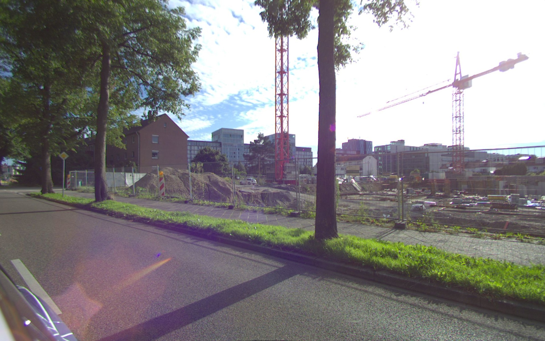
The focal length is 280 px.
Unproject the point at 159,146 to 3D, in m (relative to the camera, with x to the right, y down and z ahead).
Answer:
(-19.83, -4.03, 51.62)

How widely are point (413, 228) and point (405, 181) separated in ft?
62.8

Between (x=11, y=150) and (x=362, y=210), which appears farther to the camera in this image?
(x=11, y=150)

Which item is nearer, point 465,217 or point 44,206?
point 44,206

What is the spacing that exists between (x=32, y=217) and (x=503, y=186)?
73.4 m

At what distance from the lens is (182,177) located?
32033mm

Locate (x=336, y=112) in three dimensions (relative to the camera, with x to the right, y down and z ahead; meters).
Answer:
(1.31, -1.07, 5.45)

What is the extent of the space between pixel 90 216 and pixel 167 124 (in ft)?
147

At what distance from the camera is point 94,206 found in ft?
43.4

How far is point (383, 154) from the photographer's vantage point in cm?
808

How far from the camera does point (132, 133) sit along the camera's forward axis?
2002 inches

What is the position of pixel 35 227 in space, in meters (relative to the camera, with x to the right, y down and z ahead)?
(-6.80, 1.65, 8.29)

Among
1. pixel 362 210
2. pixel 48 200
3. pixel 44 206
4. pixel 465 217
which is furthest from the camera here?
pixel 362 210

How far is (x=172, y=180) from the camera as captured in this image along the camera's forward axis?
30809 millimetres

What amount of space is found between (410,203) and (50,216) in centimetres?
1255

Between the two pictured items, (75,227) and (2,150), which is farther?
(2,150)

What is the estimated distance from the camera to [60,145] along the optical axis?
22716 mm

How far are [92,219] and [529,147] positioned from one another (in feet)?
41.2

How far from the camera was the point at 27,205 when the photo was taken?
49.4 feet

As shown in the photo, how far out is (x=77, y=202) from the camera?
50.3 ft

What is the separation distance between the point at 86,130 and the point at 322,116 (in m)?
25.3

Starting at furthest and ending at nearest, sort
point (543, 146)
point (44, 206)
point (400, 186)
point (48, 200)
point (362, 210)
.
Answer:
point (362, 210) → point (48, 200) → point (44, 206) → point (400, 186) → point (543, 146)

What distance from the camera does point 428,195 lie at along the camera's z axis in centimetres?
6437
